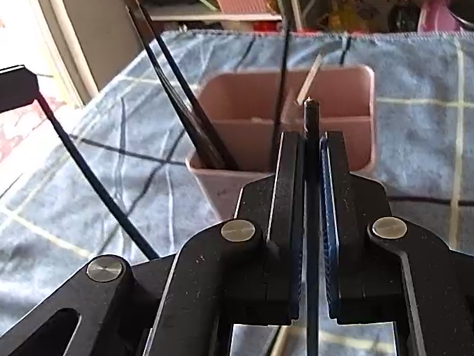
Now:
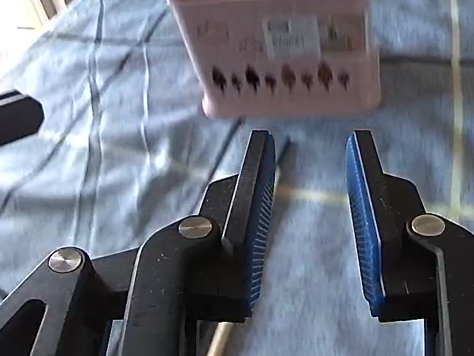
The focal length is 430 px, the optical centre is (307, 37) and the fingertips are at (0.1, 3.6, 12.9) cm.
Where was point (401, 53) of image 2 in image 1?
[405, 192]
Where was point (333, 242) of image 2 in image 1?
out of view
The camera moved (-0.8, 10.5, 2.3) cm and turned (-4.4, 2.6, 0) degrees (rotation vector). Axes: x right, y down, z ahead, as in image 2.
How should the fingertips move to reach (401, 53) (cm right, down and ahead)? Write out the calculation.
Match in image 1: (405, 192)
Lens distortion: too large to triangulate
Estimated depth ≈ 38.2 cm
Right of the camera ≈ 8.5 cm
Down from the camera ≈ 1.5 cm
From the fingertips = (right, down, depth) − fingertips = (8.5, 1.5, 38.2) − (0.1, 3.6, 12.9) = (8.4, -2.1, 25.3) cm
Would closing now pinch that exact spot? no
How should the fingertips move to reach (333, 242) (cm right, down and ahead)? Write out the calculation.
Match in image 1: out of view, so can't triangulate
Estimated depth ≈ 23.7 cm
Right of the camera ≈ 1.6 cm
Down from the camera ≈ 12.3 cm
From the fingertips = (right, down, depth) − fingertips = (1.6, 12.3, 23.7) − (0.1, 3.6, 12.9) = (1.5, 8.7, 10.8) cm
Would closing now pinch that exact spot? no
